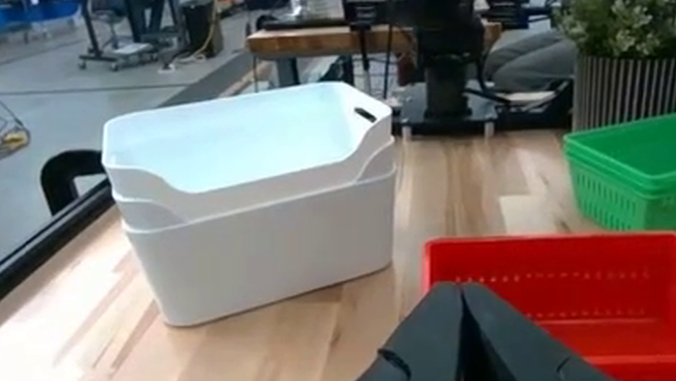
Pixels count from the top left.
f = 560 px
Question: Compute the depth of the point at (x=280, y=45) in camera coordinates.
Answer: 1773 mm

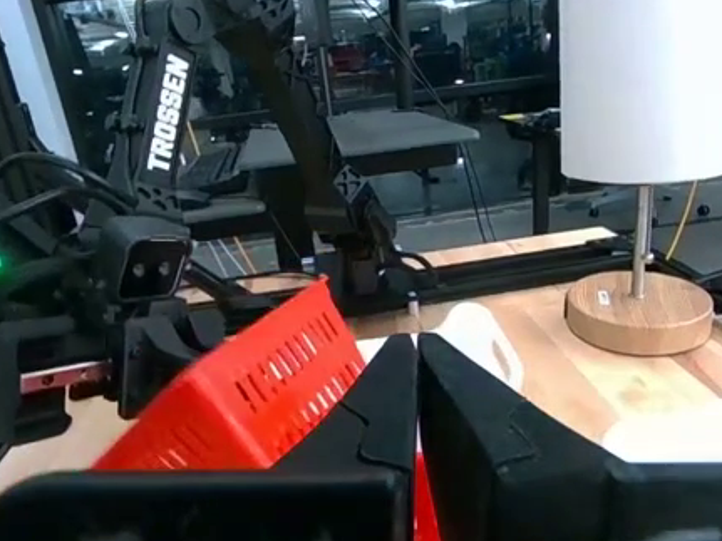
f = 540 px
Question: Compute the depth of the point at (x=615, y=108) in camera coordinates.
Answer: 464 mm

